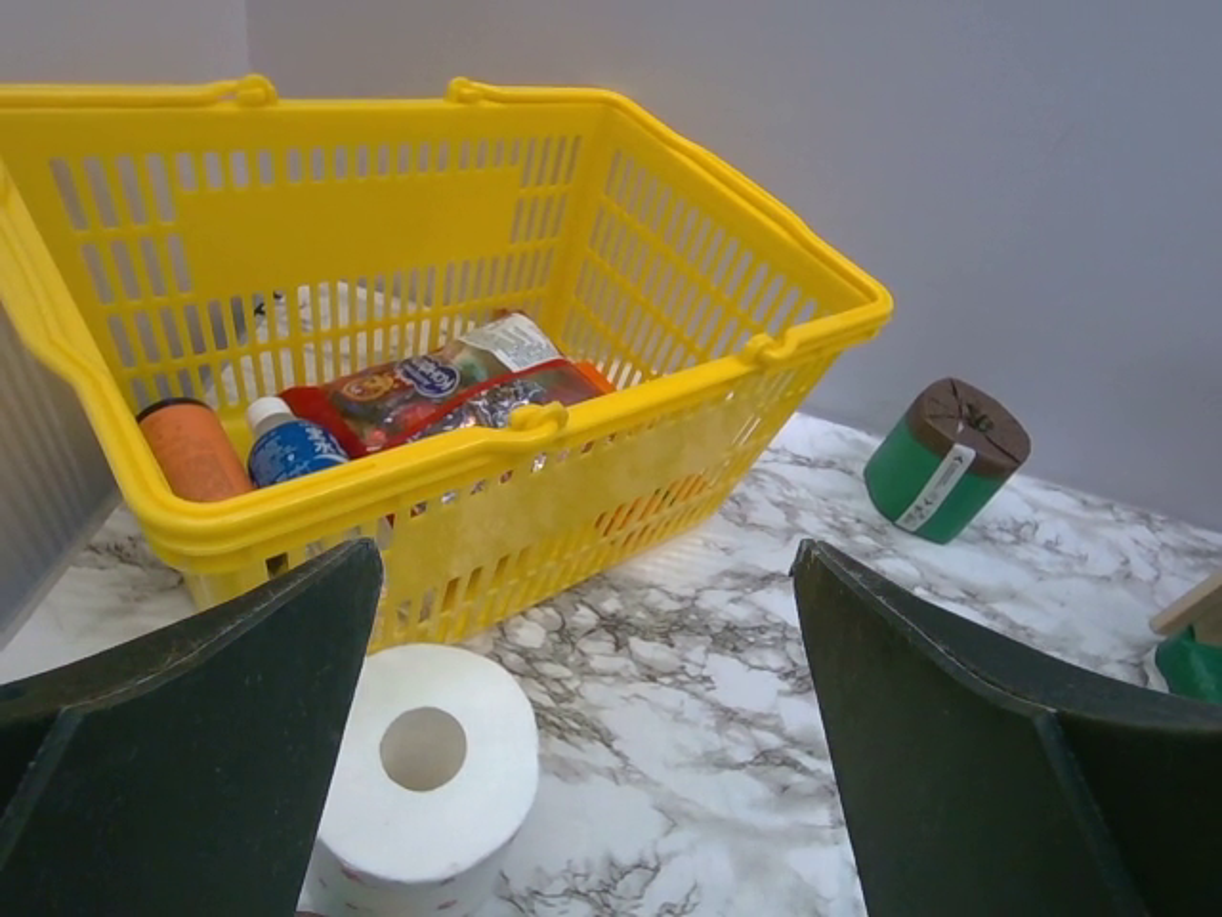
1. If a pan meant to centre the green roll at 957,447 went the wrong way, which edge of the view would the green roll at 957,447 drift toward, right or left?
Right.
2. If the green roll at 957,447 tows the white paper towel roll at 405,744 behind it, which way is the pair heading in the image, right or left?
Right.
3. If the camera moved only as far as the white paper towel roll at 405,744 is away, would it still fall short of the green roll at 957,447?
Yes.
